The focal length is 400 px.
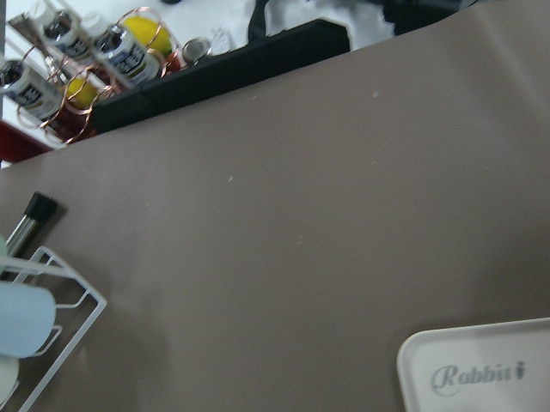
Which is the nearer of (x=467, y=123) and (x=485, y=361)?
(x=485, y=361)

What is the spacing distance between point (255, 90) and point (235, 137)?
68 millimetres

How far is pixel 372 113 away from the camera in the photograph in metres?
0.462

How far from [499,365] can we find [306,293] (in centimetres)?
18.6

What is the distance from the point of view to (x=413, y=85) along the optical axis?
0.461 meters

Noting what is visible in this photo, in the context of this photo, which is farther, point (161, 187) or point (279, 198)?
point (161, 187)

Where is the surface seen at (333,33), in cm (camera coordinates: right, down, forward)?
(7.3, -22.1, 50.5)

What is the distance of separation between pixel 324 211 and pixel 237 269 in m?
0.115

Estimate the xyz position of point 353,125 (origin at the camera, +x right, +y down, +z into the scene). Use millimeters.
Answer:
(90, -96, 462)

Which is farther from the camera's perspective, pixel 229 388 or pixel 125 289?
pixel 125 289

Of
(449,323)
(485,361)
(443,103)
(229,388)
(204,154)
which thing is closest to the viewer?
(485,361)

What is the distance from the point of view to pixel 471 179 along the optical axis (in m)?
0.419

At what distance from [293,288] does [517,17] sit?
15.76 inches

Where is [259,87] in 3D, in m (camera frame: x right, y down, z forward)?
(-0.021, -0.153, 0.503)

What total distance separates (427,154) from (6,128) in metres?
0.598

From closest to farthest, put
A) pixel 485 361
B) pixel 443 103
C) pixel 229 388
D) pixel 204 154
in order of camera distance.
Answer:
pixel 485 361 → pixel 229 388 → pixel 443 103 → pixel 204 154

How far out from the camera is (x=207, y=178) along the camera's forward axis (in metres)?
0.482

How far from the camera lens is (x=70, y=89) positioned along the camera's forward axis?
630mm

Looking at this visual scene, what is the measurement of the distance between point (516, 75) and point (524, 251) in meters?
0.196

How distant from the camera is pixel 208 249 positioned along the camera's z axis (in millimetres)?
457

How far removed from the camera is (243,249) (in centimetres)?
44.8

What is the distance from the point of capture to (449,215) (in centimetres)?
41.4

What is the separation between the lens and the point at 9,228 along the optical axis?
0.530 metres
